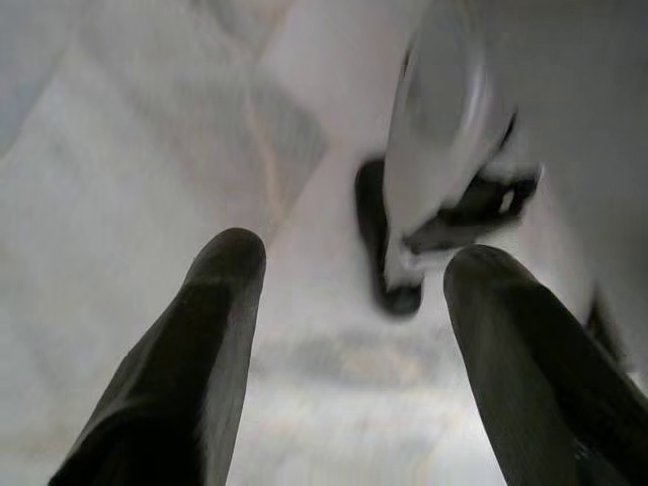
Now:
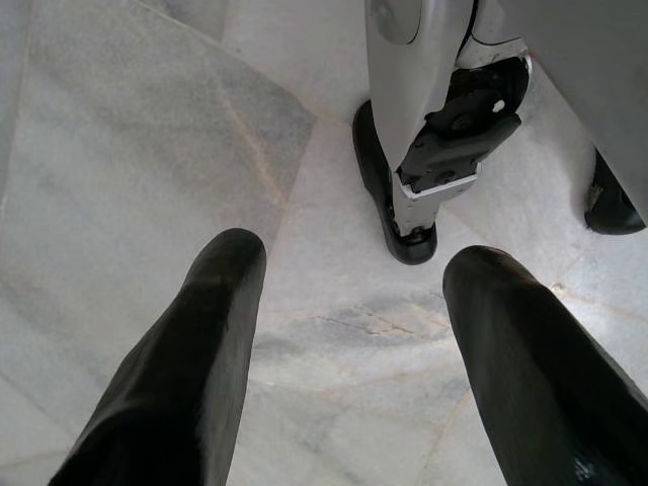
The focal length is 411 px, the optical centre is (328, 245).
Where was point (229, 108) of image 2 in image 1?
[252, 119]
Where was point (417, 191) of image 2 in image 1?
moved
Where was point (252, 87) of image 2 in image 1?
[278, 104]
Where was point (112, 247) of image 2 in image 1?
[102, 226]
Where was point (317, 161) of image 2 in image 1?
[323, 184]
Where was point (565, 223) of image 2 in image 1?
hidden
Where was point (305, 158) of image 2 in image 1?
[312, 179]
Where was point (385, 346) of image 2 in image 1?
[352, 386]
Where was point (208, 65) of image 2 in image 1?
[242, 76]
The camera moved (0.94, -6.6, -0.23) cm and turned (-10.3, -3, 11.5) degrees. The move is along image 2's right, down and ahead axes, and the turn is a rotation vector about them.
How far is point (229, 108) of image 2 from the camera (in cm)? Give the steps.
Same point in image 1: (252, 119)
Lens distortion: small
With the camera's turn undone = (252, 119) rotated by (10.3, 3, -11.5) degrees = (237, 52)
Shift in y = 52 - 108 = -56 px
Pixels from centre = 52 - 245 = -193 px
Depth = (focal length · move down - pixels from centre · move ahead) / shift = (411 · (-6.6) - (-193) · (-0.23)) / (-56) = (-2712.6 - 44.39) / (-56) = -2756.99 / (-56) = 49.2 cm
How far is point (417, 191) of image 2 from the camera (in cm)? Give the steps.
Same point in image 1: it moved, so can't triangulate
Depth by eye ≈ 30.9 cm
